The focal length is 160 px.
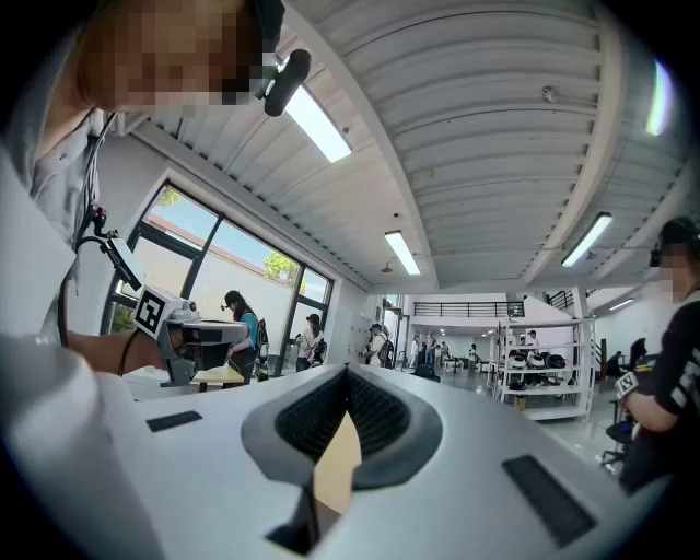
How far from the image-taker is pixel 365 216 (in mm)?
2075

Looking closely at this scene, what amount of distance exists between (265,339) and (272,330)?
88.2 cm

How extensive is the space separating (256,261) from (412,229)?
7.912ft

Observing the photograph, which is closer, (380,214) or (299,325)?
(380,214)

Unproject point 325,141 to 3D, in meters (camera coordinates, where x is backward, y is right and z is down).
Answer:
(-0.936, -0.159, -0.975)

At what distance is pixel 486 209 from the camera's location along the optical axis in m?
1.481

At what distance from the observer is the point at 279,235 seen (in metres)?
2.351

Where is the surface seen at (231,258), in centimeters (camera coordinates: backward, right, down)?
(-213.2, -171.9, -35.6)

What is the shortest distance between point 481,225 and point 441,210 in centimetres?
61.9

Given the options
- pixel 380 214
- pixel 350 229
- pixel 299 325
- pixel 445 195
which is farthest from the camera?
pixel 299 325

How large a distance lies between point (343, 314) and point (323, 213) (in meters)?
2.214

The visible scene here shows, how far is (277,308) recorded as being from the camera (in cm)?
274.5

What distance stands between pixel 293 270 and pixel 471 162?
300.8 cm

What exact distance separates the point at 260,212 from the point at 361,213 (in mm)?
1387

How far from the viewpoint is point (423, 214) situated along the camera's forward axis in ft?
6.101

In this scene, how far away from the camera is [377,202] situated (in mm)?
1821

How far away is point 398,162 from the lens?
3.730 ft

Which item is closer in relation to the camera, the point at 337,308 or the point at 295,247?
the point at 295,247

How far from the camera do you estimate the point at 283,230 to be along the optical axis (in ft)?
7.764

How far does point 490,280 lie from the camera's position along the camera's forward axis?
290.6 centimetres

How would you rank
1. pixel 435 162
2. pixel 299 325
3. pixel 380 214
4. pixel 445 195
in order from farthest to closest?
pixel 299 325 → pixel 380 214 → pixel 445 195 → pixel 435 162

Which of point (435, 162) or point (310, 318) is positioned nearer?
point (435, 162)

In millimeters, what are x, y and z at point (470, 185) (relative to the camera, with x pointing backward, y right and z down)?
(-1289, 1216, -970)
